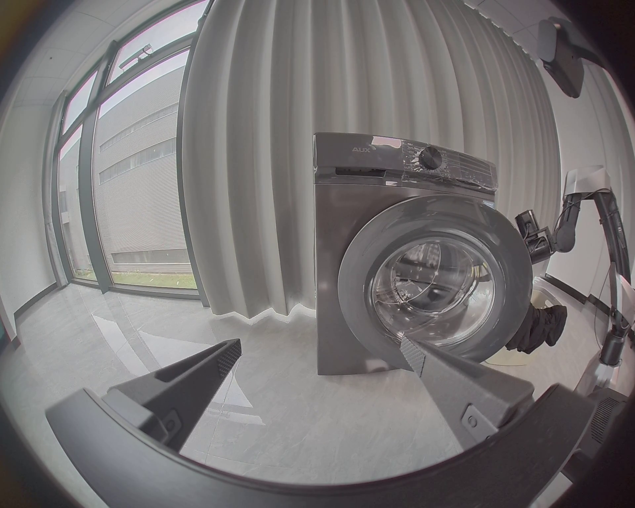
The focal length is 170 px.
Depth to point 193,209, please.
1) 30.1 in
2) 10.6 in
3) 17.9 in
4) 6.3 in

1)

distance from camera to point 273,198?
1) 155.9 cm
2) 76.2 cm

2)

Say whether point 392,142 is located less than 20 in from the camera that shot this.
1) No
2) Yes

2)

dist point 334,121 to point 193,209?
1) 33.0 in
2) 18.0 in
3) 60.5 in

1)

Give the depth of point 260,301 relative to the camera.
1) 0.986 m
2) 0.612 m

1)

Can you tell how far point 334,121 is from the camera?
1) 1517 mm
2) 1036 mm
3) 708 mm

3)

